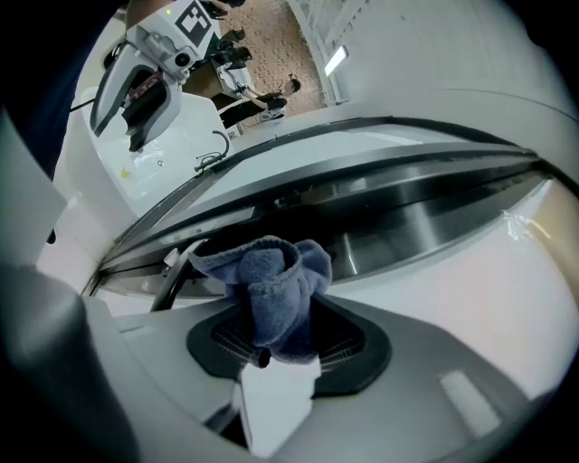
Prompt: So which is further, point (216, 258) or point (220, 205)? Answer in a sentence.
Response: For point (216, 258) versus point (220, 205), the deeper object is point (220, 205).

Prompt: Distance of point (398, 224) relative to point (220, 205)? Answer in a sentence.
Response: Point (398, 224) lies at a distance from point (220, 205) of about 10.1 inches.

Prompt: Let me know the depth of point (308, 259). Answer in a sentence.
Response: Along the camera's viewing axis, point (308, 259) is 4.4 inches out.

Prompt: nearer the camera? point (398, 224) or point (403, 295)
Answer in a sentence.
Response: Between point (398, 224) and point (403, 295), the one closer to the camera is point (403, 295).

Prompt: Depth of point (345, 113) from the viewer? Answer in a sentence.
Response: Measured from the camera, point (345, 113) is 77.1 inches away.

